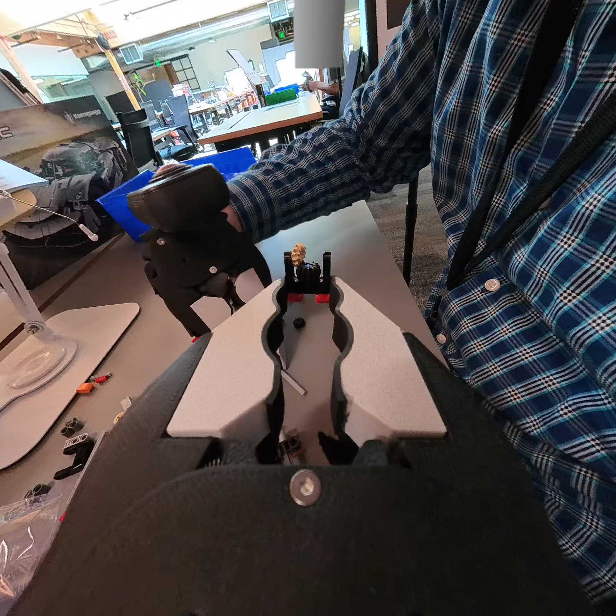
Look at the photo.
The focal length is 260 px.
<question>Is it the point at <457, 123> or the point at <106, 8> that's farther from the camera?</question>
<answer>The point at <106, 8>, it's more distant.</answer>
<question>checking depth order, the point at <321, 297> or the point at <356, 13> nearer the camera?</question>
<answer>Going with the point at <321, 297>.</answer>
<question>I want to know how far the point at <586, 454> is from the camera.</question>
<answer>14.4 cm, roughly.</answer>
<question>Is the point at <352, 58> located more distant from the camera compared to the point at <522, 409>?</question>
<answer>yes</answer>
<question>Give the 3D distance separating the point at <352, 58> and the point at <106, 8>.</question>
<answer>Around 606.3 cm, point to point.</answer>
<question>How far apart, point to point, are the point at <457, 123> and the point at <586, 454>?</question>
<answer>About 25.7 cm, straight-line.</answer>
